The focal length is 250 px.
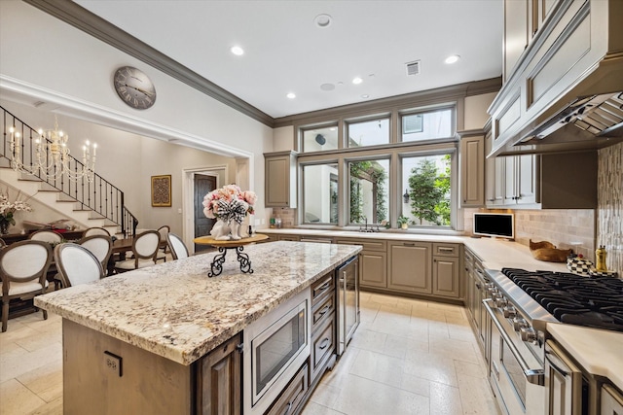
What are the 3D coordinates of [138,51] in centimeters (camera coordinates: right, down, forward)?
(-192, -174, 277)

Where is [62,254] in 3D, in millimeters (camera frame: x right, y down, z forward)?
(-1765, 332, 1768)

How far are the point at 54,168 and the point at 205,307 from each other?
7.71m

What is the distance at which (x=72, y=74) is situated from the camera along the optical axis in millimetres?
2273

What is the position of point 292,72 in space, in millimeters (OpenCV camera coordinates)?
(-259, -1845, 3396)

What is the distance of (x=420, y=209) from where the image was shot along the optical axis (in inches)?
167

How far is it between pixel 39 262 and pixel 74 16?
2.70m

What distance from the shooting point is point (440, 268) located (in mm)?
3430

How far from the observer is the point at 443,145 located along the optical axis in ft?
12.8

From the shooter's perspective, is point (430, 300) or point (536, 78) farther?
point (430, 300)

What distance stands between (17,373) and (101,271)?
1.14 m

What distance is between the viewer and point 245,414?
1.09m

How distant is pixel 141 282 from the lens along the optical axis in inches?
59.9

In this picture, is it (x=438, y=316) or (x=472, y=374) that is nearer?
(x=472, y=374)

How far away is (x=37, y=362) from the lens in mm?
2199

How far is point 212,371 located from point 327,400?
128cm

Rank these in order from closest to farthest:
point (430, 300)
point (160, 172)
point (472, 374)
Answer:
point (472, 374) < point (430, 300) < point (160, 172)

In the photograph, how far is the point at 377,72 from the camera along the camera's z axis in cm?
339

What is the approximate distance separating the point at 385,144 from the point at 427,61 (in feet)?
4.54

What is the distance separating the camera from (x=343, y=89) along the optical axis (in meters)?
3.93

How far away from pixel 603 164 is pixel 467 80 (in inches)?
95.1

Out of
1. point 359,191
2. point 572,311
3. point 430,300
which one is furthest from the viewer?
point 359,191

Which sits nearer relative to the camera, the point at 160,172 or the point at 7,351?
the point at 7,351
